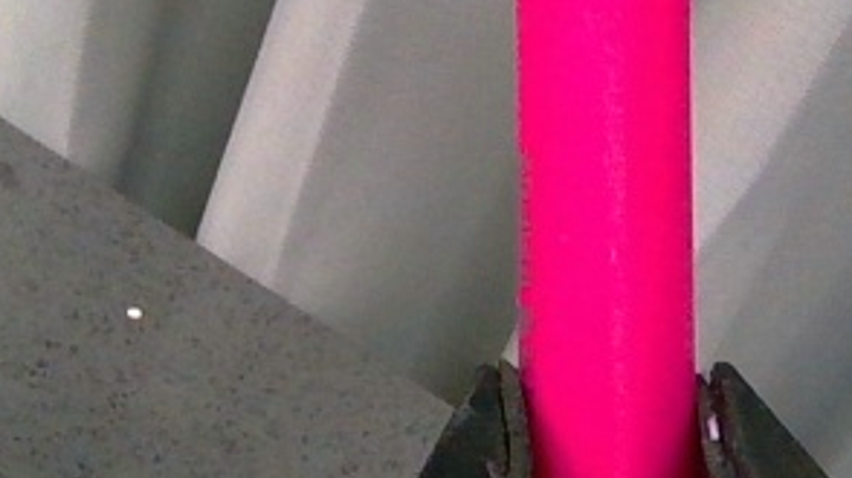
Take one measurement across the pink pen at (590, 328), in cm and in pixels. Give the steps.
True size ≈ 1.3 cm
Edges: (523, 328), (691, 328)
Size in pixels = 691 − 523 = 168 px
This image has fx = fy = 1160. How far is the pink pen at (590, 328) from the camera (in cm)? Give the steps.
Depth = focal length × true size / size in pixels = 1160 × 1.3 / 168 = 9.0 cm
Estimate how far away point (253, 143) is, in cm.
41.6
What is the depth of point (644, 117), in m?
0.093
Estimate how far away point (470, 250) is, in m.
0.440
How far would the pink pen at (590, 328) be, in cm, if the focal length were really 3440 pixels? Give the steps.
Depth = focal length × true size / size in pixels = 3440 × 1.3 / 168 = 26.6 cm
